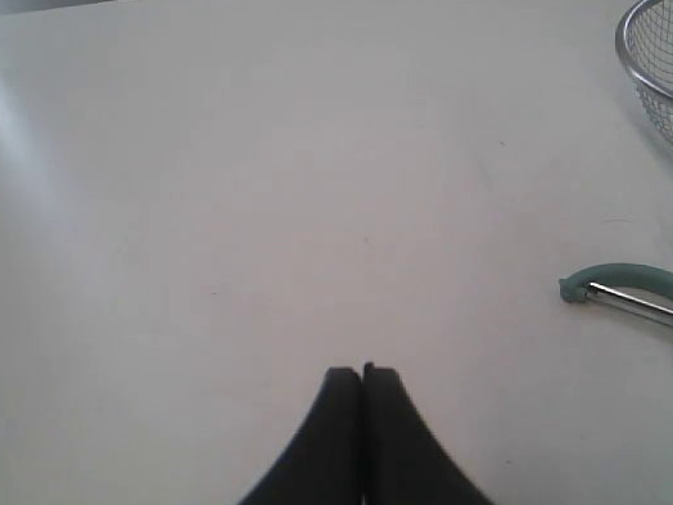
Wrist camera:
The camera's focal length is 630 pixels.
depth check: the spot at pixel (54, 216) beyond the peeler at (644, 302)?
Yes.
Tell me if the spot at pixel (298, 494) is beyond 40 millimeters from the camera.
Yes.
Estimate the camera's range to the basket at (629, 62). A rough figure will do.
334 millimeters.
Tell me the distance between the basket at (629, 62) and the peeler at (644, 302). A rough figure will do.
130 millimeters.
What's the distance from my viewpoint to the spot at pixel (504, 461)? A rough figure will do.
247 millimeters.
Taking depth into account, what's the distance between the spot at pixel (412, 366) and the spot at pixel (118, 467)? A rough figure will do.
130 millimeters.
